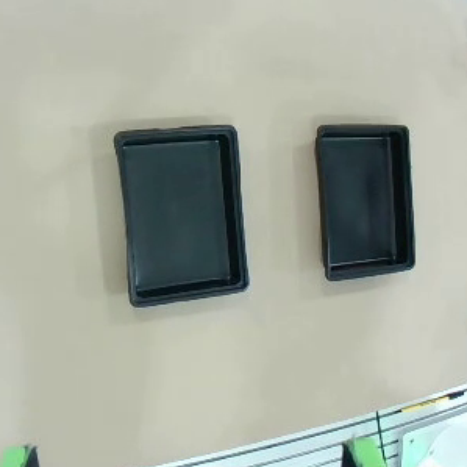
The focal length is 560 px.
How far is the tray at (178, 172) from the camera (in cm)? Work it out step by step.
Real size ≈ 18.9 cm
Opposite edges: (174, 129), (191, 299)
Size in pixels = √((191 - 174)² + (299 - 129)²) = 171 px
Distance = focal length × real size / size in pixels = 560 × 18.9 / 171 = 61.9 cm
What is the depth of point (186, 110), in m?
0.62
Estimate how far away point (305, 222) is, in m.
0.69
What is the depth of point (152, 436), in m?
0.67
